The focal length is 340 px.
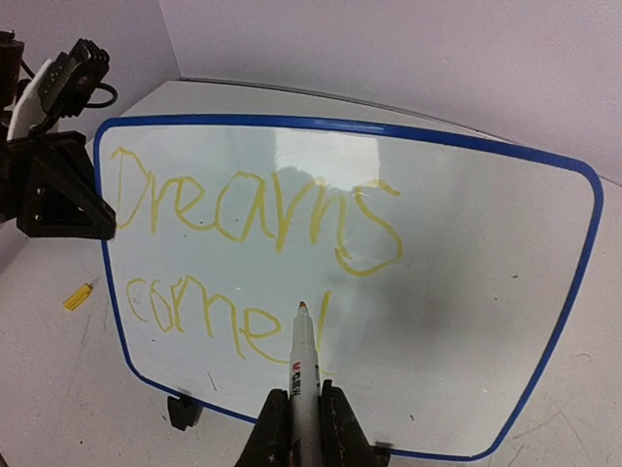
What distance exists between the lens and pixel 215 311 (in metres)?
0.203

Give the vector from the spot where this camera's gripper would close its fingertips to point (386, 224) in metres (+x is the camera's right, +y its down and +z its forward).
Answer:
(0.038, -0.057, 0.064)

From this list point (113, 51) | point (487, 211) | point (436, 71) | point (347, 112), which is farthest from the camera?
point (113, 51)

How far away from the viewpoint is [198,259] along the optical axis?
0.194 metres

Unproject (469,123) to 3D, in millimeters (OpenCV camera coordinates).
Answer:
(275, -186, 486)

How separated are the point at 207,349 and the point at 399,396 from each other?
0.131 meters

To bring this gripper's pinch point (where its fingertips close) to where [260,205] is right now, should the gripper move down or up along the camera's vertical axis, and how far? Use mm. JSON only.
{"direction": "up", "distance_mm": 67}

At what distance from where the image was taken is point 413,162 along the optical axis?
0.145 metres

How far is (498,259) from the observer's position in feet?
0.481

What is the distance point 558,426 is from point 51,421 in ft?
1.611

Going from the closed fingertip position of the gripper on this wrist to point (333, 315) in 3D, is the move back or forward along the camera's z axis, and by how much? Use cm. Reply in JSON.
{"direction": "forward", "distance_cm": 8.7}

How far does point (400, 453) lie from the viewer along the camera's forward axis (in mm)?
199

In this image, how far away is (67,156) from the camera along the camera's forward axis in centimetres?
20.2

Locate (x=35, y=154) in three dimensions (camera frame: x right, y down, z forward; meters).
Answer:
(-0.184, -0.056, 0.174)

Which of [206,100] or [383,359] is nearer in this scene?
[383,359]

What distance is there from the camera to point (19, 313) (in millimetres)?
331

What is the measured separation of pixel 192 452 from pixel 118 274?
6.30 inches

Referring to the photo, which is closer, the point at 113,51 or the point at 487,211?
the point at 487,211

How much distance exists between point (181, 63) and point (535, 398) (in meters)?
0.908

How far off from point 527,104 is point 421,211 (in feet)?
1.394

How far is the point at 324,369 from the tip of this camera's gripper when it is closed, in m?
0.104

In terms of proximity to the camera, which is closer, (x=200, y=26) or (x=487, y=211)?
(x=487, y=211)

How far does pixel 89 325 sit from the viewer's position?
1.034 feet

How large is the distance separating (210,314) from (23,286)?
37.4 centimetres

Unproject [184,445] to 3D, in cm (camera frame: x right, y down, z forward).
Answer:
(-10.2, 17.9, 23.5)

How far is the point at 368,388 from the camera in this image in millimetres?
189

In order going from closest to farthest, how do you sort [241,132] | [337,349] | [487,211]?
[487,211] < [241,132] < [337,349]
